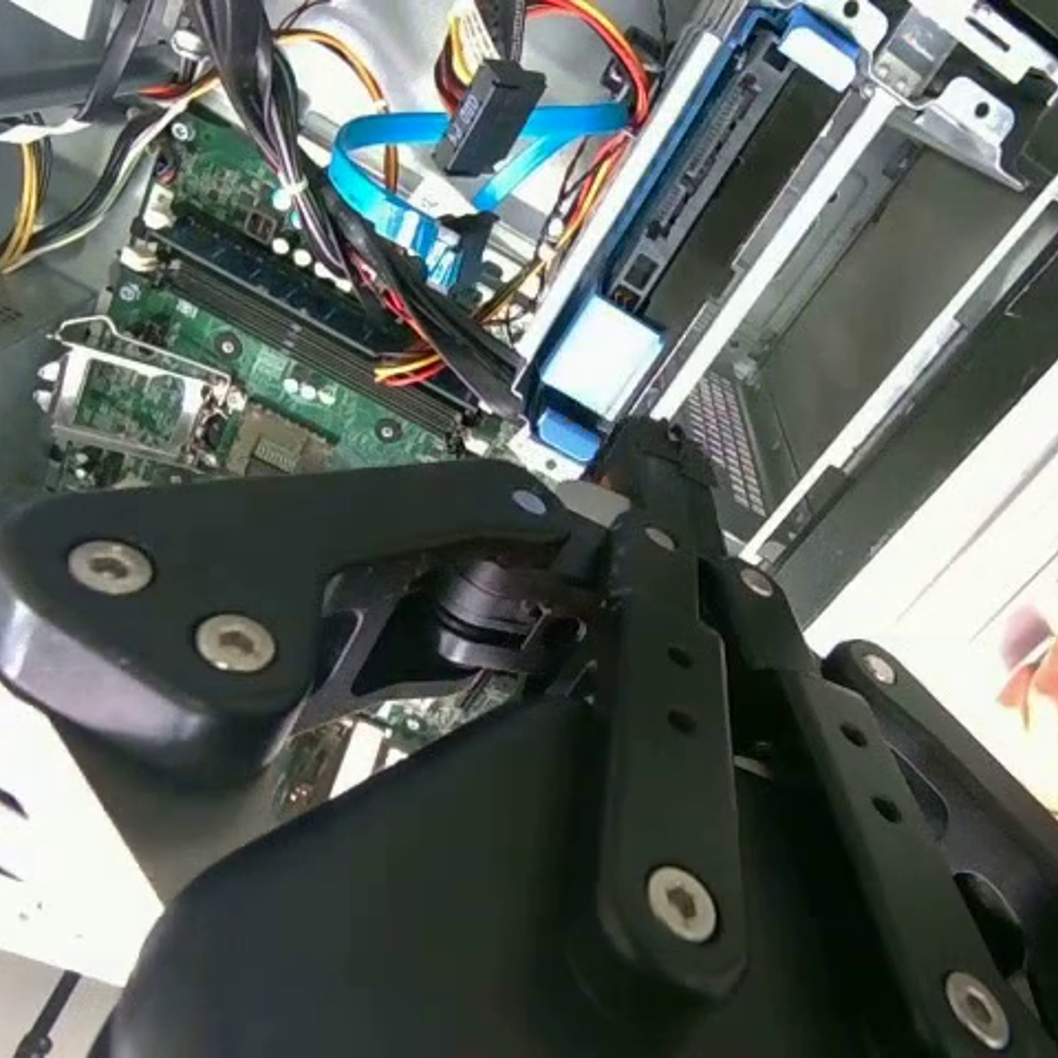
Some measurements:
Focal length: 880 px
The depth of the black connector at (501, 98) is 17 cm.
